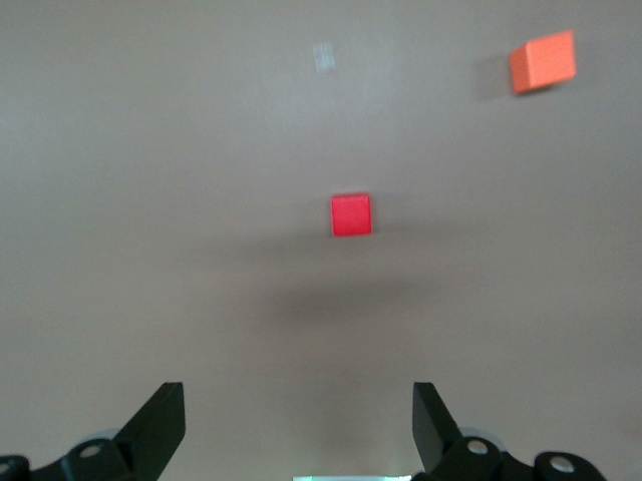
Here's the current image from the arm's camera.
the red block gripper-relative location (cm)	4.4 right / 7.1 up / 33.1 forward
